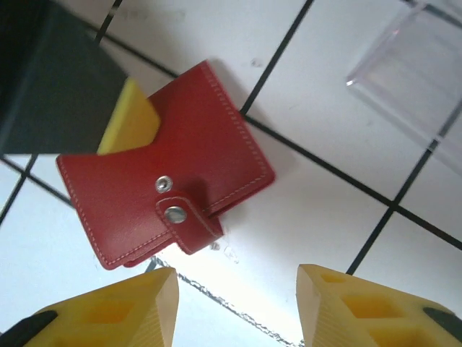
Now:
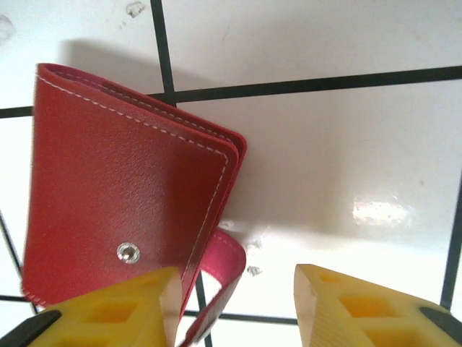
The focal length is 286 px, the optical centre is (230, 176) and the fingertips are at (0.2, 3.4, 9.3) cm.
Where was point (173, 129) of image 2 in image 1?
[246, 133]
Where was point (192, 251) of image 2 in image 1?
[202, 211]
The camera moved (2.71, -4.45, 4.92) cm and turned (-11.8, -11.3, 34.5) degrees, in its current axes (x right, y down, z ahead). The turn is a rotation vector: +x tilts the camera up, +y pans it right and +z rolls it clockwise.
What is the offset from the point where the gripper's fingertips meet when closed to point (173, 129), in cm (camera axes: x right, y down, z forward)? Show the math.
Match in image 1: (246, 133)
Lens distortion: small
Corrected for the turn = (246, 133) rotated by (11.8, 11.3, -34.5) degrees = (255, 53)
Disparity in x = 255 - 173 = 82 px
Pixels from centre = 255 - 230 = 25 px
Depth = (focal length * move right - pixels from centre * move ahead) / disparity = (286 * 2.71 - 25 * 4.92) / 82 = (775.06 - 123) / 82 = 652.06 / 82 = 8.0 cm
Right of the camera = (x - centre x) * depth / focal length = (173 - 230) * 8.0 / 286 = -1.6 cm
Down from the camera = (y - centre y) * depth / focal length = (129 - 176) * 8.0 / 286 = -1.3 cm
Offset = (right, down, depth) - fingertips = (-1.6, -1.3, 8.0) - (0.2, 3.4, 9.3) = (-1.8, -4.7, -1.3) cm
Between the fingers? no
